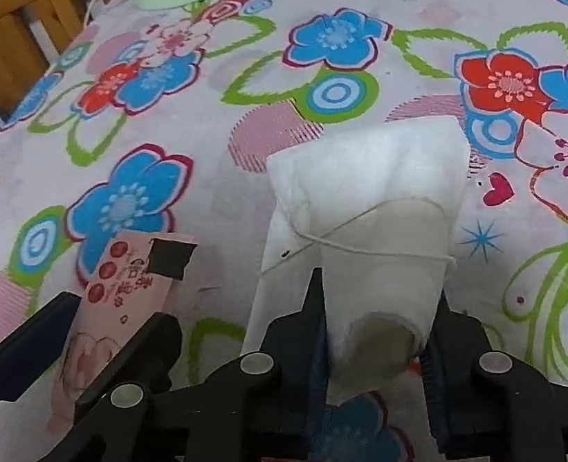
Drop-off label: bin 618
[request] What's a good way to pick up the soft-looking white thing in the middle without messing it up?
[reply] Grip it gently around its sides and lift slowly so it doesn't get crushed or come unfolded.
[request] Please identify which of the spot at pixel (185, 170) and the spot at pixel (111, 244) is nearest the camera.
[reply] spot at pixel (111, 244)
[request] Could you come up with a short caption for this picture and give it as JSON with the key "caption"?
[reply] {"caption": "Black gripper fingers reaching toward a folded white bundle on a patterned tablecloth"}
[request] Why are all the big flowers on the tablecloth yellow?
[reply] They aren't yellow; the big flowers are blue and red.
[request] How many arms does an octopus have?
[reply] An octopus has eight arms.
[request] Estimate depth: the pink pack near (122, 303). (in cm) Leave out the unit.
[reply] 15.0
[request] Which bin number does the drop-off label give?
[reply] The drop-off label gives bin 618.
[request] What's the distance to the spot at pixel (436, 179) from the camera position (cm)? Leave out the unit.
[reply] 10.5
